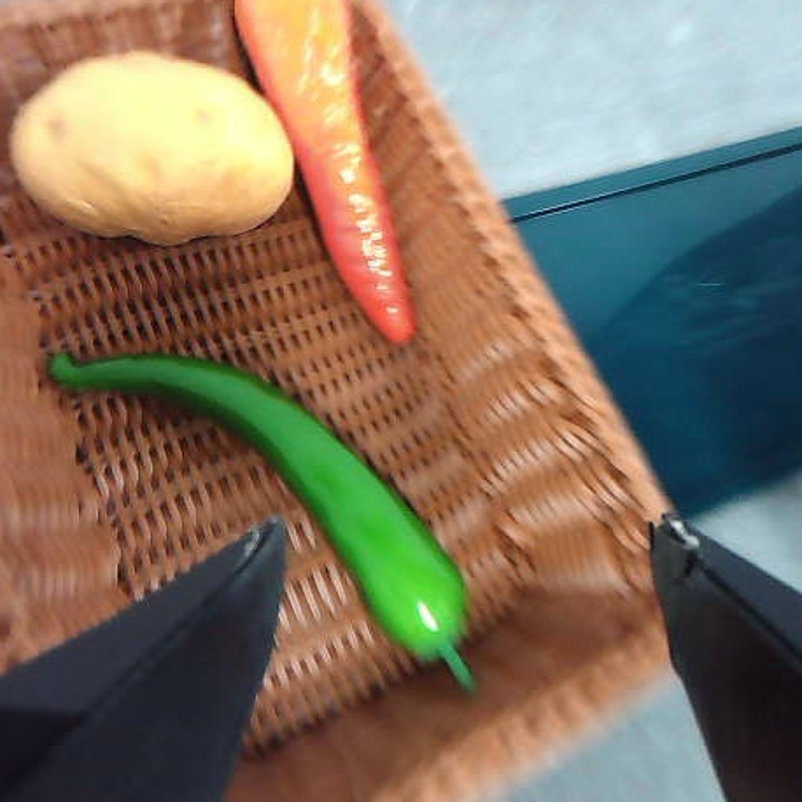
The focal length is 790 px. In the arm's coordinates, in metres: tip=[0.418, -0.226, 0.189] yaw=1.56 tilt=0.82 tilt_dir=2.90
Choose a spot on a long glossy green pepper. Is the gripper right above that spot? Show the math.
Long glossy green pepper: pixel (293, 466)
Spot straight below the gripper: (363, 652)
Error right in the picture ~ -0.030 m
Error up in the picture ~ 0.056 m
Picture right, in the arm's axes = (cos(yaw), sin(yaw)) = (cos(1.56), sin(1.56)) = (0.011, 1.000)
Picture up, in the arm's axes = (-sin(yaw), cos(yaw)) = (-1.000, 0.011)
Move = error right * picture right + error up * picture up = -0.030 * (0.011, 1.000) + 0.056 * (-1.000, 0.011) = (-0.056, -0.029) m
New position = tip + move = (0.418, -0.226) + (-0.056, -0.029) = (0.362, -0.255) m
Distance to move = sqrt((-0.056)**2 + (-0.029)**2) = 0.063 m
Lined up (within 0.02 m)? 0.063 >= 0.02, so no
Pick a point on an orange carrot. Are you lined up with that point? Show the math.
Orange carrot: pixel (328, 128)
Spot straight below the gripper: (363, 652)
Error right in the picture ~ -0.028 m
Error up in the picture ~ 0.184 m
Picture right, in the arm's axes = (cos(yaw), sin(yaw)) = (cos(1.56), sin(1.56)) = (0.011, 1.000)
Picture up, in the arm's axes = (-sin(yaw), cos(yaw)) = (-1.000, 0.011)
Move = error right * picture right + error up * picture up = -0.028 * (0.011, 1.000) + 0.184 * (-1.000, 0.011) = (-0.184, -0.026) m
New position = tip + move = (0.418, -0.226) + (-0.184, -0.026) = (0.234, -0.252) m
Distance to move = sqrt((-0.184)**2 + (-0.026)**2) = 0.186 m
Lined up (within 0.02 m)? 0.186 >= 0.02, so no
